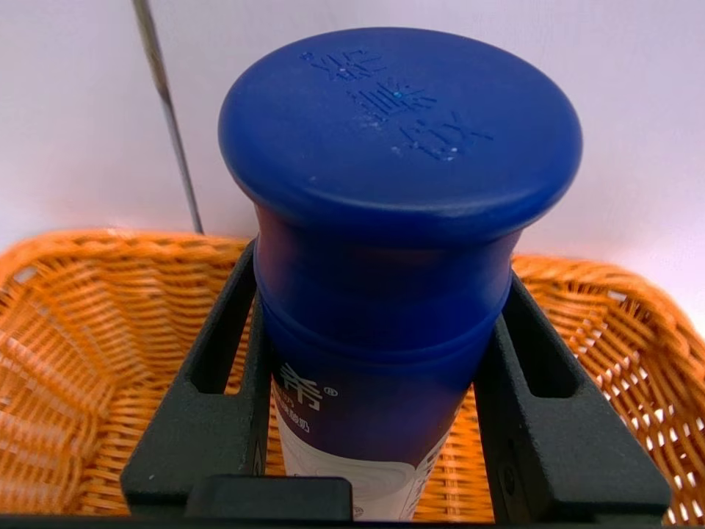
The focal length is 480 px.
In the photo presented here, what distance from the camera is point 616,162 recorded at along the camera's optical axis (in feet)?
0.63

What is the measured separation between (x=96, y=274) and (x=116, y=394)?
75mm

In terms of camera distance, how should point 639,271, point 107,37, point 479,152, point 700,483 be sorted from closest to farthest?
point 479,152 → point 107,37 → point 700,483 → point 639,271

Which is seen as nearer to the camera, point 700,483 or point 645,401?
point 700,483

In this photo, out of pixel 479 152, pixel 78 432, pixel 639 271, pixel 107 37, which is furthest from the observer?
pixel 639 271

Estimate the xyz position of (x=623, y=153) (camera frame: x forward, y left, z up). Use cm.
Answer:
(18.9, -10.4, 4.2)

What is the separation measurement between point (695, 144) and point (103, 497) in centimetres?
29.1

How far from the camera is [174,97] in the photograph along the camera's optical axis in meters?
0.16

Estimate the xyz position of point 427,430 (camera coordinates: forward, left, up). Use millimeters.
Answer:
(96, -15, -33)

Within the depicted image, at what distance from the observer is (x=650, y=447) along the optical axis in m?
0.20

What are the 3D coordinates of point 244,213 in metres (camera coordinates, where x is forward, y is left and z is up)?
(0.205, 0.047, 0.022)

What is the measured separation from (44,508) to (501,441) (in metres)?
0.21

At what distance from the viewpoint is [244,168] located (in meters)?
0.06

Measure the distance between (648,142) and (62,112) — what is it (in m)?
0.22

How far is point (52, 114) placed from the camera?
16.8 cm

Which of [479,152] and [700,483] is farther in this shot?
[700,483]

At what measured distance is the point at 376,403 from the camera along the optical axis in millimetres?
84

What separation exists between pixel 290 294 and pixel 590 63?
0.14 m

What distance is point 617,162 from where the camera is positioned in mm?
192

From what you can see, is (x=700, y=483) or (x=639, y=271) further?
(x=639, y=271)

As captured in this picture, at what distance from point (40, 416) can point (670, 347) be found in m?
0.27

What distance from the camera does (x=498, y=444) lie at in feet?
0.27

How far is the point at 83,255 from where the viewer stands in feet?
0.65
